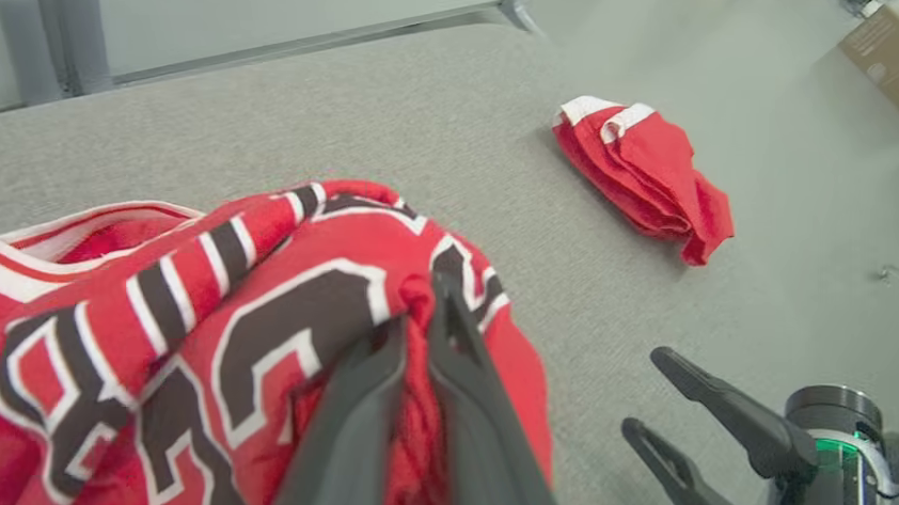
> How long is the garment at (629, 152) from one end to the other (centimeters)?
16.4cm
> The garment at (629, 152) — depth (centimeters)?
40.9cm
